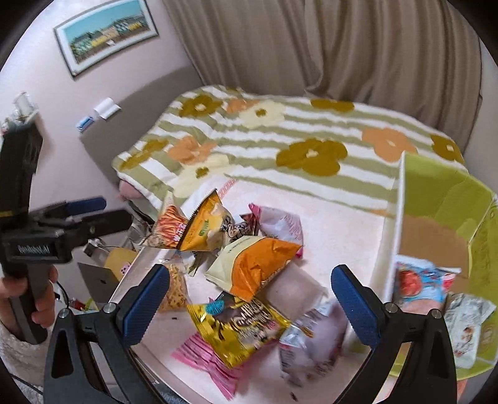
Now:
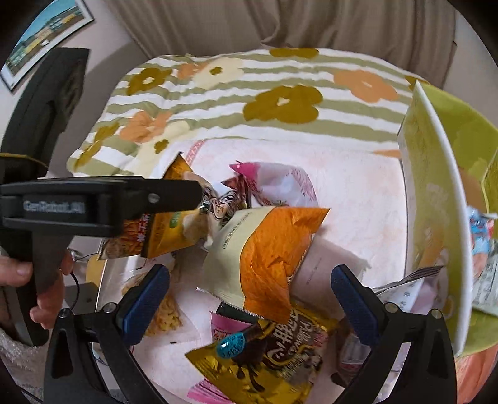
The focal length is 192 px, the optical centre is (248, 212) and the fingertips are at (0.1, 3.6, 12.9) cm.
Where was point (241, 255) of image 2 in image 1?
[235, 258]
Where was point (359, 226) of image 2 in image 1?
[331, 264]
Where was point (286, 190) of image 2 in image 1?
[278, 229]
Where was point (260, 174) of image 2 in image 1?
[262, 215]
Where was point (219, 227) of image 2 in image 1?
[229, 242]
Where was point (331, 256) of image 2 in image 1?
[300, 279]
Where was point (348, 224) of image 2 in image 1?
[323, 261]
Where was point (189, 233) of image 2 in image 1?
[210, 242]
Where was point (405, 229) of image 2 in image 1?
[371, 273]
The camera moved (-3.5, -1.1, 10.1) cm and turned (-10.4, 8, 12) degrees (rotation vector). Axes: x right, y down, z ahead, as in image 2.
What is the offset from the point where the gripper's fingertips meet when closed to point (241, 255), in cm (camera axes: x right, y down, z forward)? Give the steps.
In image 1: (235, 258)
Lens distortion: small
With the camera's turn undone = (235, 258) rotated by (10.4, -8, -12) degrees = (215, 227)
Shift in y = 227 - 255 = -28 px
Pixels from centre = 227 - 212 = 15 px
Depth = (focal length · move down - pixels from centre · move ahead) / shift = (192 · (-1.1) - 15 · 10.1) / (-28) = (-211.2 - 151.5) / (-28) = -362.7 / (-28) = 13.0 cm
Right of the camera = (x - centre x) · depth / focal length = (241 - 248) · 13.0 / 192 = -0.5 cm
Down from the camera = (y - centre y) · depth / focal length = (255 - 212) · 13.0 / 192 = 2.9 cm
Offset = (right, down, depth) - fingertips = (-0.5, 2.9, 13.0) - (0.1, 3.6, 12.9) = (-0.6, -0.7, 0.1) cm
Between the fingers? yes
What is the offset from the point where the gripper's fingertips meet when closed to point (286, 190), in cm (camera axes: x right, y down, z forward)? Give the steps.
In image 1: (278, 229)
Lens distortion: small
With the camera's turn undone = (278, 229) rotated by (10.4, -8, -12) degrees = (250, 190)
Shift in x = 250 - 286 = -36 px
Pixels from centre = 250 - 248 = 2 px
Depth = (focal length · move right - pixels from centre · move ahead) / shift = (192 · (-3.5) - 2 · 10.1) / (-36) = (-672 - 20.2) / (-36) = -692.2 / (-36) = 19.2 cm
Right of the camera = (x - centre x) · depth / focal length = (286 - 248) · 19.2 / 192 = 3.8 cm
Down from the camera = (y - centre y) · depth / focal length = (190 - 212) · 19.2 / 192 = -2.2 cm
Offset = (right, down, depth) - fingertips = (3.8, -2.2, 19.2) - (0.1, 3.6, 12.9) = (3.7, -5.8, 6.3) cm
Between the fingers? no
